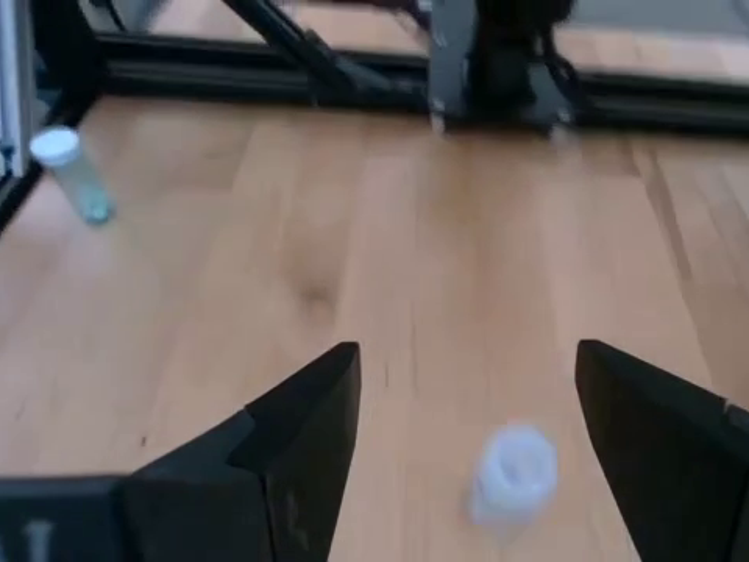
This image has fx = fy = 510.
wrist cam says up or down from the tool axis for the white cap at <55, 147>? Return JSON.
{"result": "up"}
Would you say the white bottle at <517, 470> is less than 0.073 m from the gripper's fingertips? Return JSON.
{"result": false}
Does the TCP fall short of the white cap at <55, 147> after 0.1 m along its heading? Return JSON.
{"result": true}
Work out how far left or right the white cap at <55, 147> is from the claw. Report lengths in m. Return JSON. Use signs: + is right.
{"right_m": -0.245}
